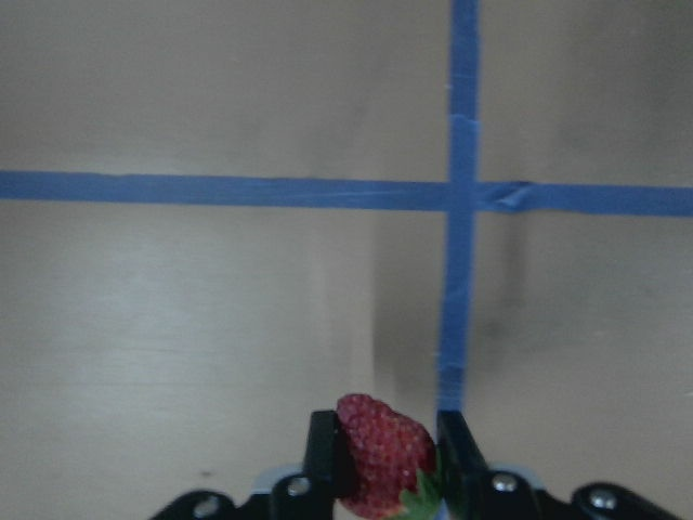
Between the spot at column 352, row 400 and the spot at column 238, row 254, the one that comes first in depth is the spot at column 352, row 400.
From the viewpoint of this photo, the spot at column 153, row 55 is 6.5 inches away.
Straight-line distance, the spot at column 238, row 254 to the spot at column 38, row 313: 3.1 inches.
From where the picture was taken, the spot at column 674, row 260 is about 6.9 inches away.
The actual distance between the spot at column 153, row 55 and the spot at column 352, row 400 is close to 5.0 inches.
The range from the camera to the spot at column 559, row 171 is 6.7 inches.
